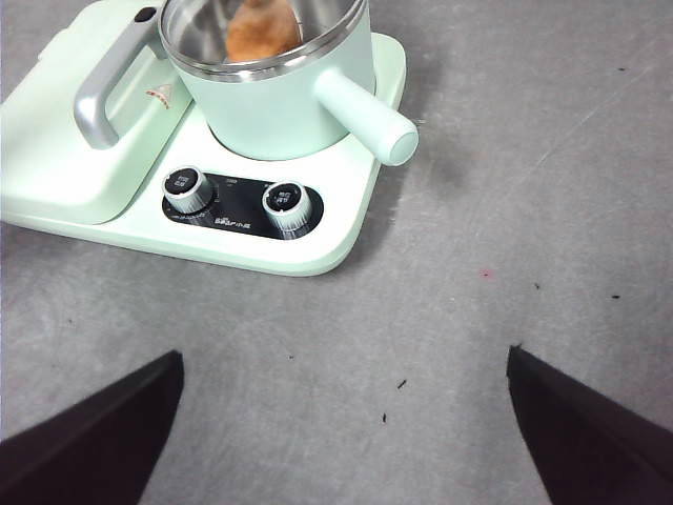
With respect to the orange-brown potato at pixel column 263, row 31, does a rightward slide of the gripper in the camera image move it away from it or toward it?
away from it
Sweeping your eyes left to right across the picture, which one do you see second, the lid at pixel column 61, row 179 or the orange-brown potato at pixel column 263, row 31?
the orange-brown potato
